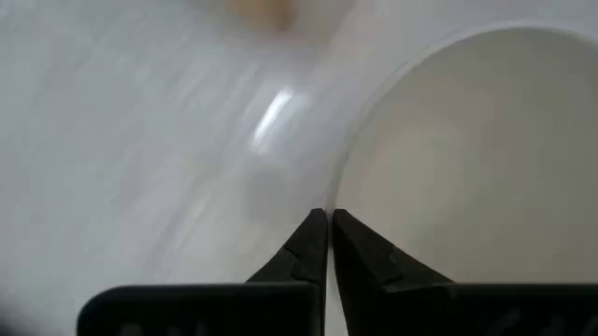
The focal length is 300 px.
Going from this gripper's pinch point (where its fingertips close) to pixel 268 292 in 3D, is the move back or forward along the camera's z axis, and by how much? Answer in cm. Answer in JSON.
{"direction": "back", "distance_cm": 7.4}

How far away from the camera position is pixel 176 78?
209 mm

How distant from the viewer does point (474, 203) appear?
14.4 centimetres

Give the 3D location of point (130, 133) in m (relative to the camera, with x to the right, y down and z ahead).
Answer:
(-0.120, -0.027, 0.211)

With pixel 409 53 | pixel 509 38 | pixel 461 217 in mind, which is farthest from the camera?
pixel 409 53

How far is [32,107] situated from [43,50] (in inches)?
1.61

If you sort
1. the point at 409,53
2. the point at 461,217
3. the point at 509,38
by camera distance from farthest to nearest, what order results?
the point at 409,53 > the point at 461,217 > the point at 509,38

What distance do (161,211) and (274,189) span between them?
3.21 inches

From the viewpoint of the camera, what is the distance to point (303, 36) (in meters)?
0.21

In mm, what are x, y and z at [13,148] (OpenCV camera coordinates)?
(-205, -16, 213)

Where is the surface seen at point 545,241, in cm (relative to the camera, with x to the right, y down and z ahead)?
(11.5, 3.3, 14.1)

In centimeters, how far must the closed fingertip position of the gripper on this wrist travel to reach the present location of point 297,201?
10.2

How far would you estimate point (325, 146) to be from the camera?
209 mm

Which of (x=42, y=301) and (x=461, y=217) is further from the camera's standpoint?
(x=42, y=301)

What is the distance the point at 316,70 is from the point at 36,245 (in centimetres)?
23.5

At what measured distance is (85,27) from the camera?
0.686 feet

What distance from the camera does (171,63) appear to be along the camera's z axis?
0.684 feet

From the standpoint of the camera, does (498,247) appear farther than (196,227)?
No

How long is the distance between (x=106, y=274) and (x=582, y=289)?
25.6 cm

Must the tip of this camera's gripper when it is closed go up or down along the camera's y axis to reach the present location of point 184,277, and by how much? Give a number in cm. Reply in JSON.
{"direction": "down", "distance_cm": 5.7}

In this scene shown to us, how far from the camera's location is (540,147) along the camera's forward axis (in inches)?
5.37

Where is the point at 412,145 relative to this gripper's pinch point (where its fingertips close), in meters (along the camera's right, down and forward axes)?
(0.041, -0.031, 0.029)

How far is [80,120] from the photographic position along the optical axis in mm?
211

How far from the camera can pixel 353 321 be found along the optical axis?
0.08 metres

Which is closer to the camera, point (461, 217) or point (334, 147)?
point (461, 217)

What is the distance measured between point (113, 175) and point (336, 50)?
0.586ft

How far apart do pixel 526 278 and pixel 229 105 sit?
7.69 inches
